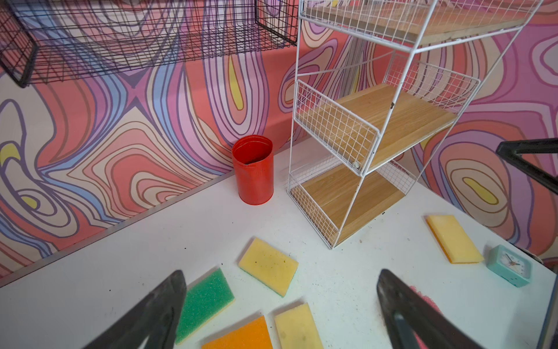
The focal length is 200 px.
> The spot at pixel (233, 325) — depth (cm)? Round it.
38 cm
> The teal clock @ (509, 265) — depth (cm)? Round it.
43 cm
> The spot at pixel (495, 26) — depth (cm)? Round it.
26 cm
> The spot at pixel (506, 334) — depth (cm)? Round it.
38 cm
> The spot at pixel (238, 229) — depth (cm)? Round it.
50 cm
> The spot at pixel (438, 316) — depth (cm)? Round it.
7 cm
